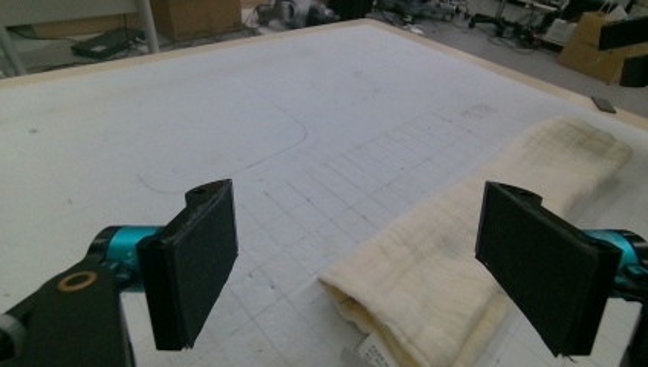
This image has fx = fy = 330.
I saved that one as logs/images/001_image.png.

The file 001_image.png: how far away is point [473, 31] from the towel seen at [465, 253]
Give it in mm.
3563 millimetres

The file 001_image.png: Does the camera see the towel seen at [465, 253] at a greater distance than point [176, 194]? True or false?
false

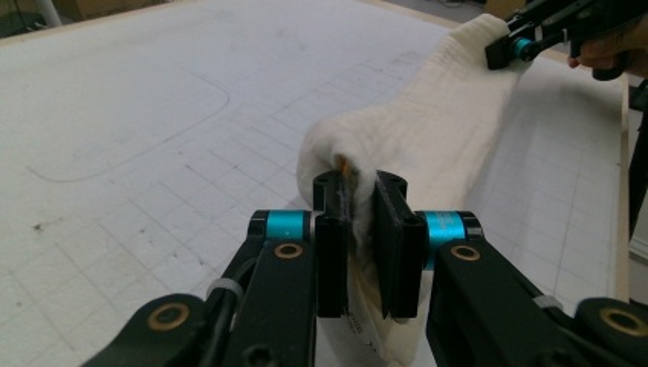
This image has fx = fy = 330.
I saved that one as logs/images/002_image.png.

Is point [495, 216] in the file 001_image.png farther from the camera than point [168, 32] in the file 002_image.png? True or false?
false

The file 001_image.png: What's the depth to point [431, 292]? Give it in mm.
174 millimetres

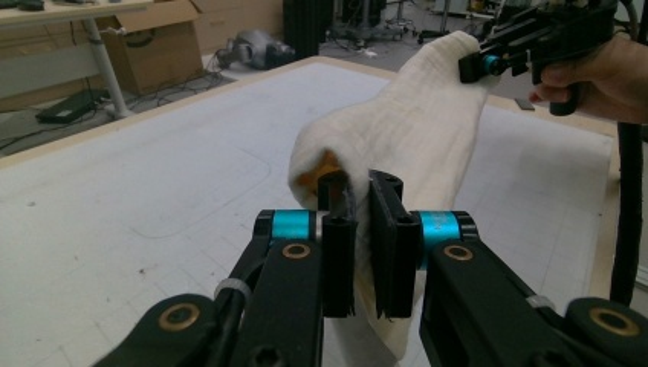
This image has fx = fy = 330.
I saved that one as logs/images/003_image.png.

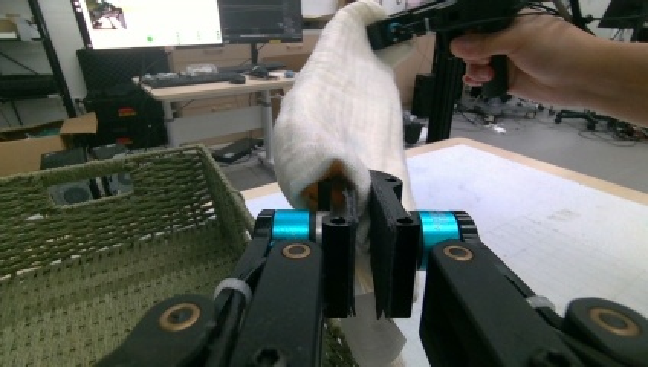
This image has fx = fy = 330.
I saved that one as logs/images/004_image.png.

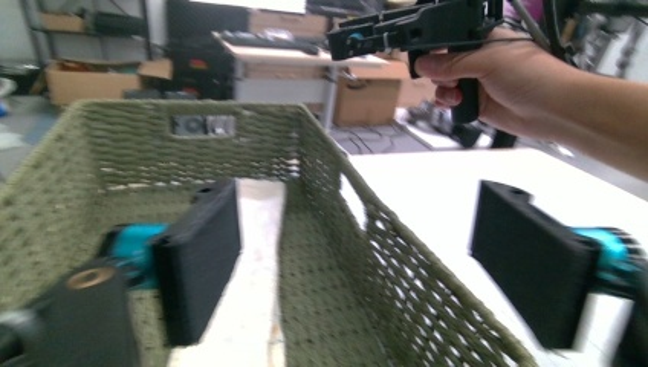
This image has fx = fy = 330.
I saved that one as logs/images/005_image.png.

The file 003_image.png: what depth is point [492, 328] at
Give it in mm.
51 millimetres

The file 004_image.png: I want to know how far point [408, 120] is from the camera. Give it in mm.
2659 millimetres

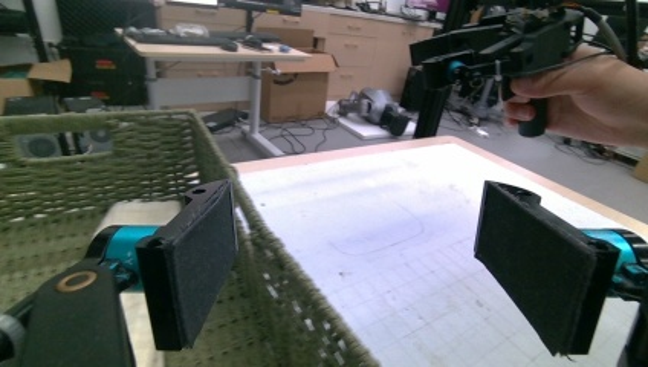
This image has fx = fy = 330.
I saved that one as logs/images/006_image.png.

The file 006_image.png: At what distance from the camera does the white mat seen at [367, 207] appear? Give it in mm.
481 millimetres

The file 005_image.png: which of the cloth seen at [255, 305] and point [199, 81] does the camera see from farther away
point [199, 81]

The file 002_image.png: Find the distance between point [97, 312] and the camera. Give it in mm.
145 millimetres

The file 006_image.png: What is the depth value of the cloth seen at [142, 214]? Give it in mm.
349 millimetres

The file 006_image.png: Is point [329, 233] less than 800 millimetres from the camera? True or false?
true

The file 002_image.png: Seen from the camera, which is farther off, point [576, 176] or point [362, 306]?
point [576, 176]

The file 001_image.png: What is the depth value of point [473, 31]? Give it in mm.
3144 millimetres

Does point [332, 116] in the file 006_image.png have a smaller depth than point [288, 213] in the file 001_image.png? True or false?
false

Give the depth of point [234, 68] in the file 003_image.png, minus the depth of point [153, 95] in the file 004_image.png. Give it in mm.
1213 millimetres

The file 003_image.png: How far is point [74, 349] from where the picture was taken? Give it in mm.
197 millimetres

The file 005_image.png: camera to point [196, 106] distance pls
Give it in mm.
405 millimetres

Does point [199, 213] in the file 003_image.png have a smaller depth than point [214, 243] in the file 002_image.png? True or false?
false

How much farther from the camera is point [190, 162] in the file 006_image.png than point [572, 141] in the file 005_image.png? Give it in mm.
161 millimetres

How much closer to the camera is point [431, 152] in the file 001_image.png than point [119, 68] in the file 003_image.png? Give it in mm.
1871 millimetres

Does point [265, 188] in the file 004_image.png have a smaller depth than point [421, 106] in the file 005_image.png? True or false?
true

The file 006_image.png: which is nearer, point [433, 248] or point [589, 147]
point [433, 248]

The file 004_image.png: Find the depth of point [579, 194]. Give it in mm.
551 millimetres

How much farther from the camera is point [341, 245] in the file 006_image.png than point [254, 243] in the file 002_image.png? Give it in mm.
318 millimetres

